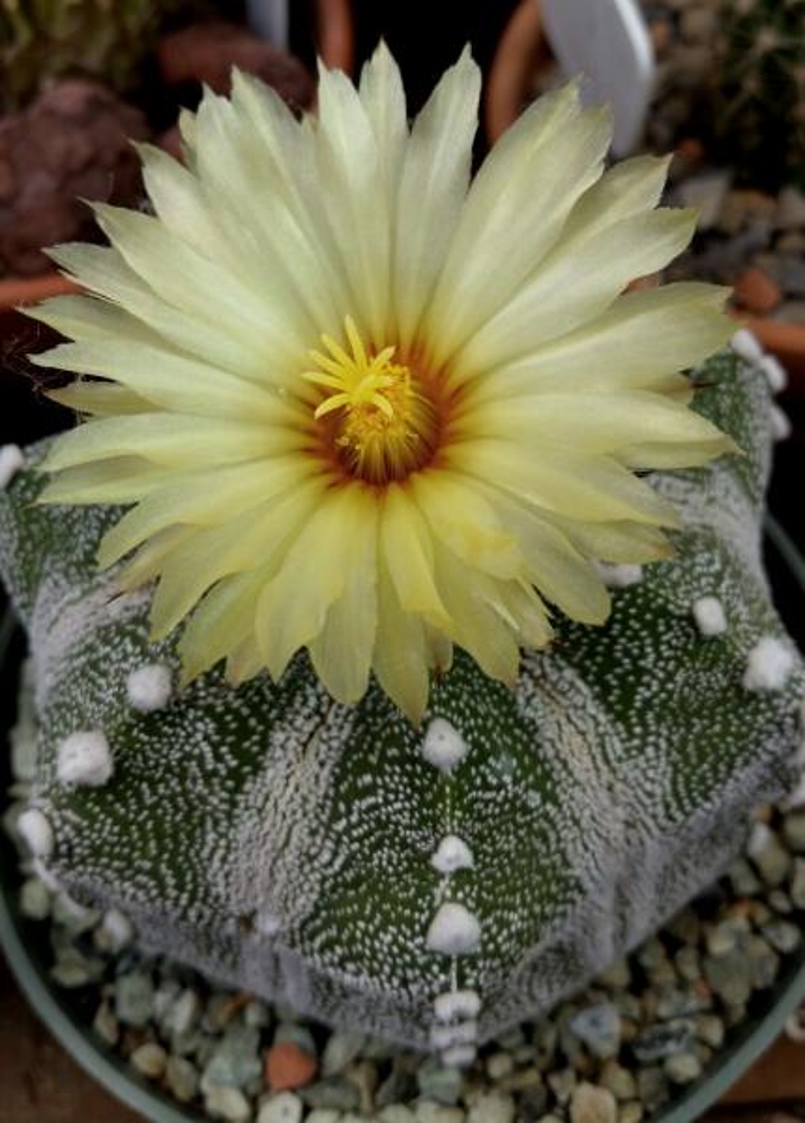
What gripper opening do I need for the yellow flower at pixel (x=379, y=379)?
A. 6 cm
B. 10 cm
A.

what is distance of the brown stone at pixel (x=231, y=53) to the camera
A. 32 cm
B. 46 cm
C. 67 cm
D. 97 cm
A.

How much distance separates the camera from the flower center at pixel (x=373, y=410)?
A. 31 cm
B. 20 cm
B.

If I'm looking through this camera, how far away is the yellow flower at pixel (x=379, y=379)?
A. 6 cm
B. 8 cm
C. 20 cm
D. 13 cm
C.

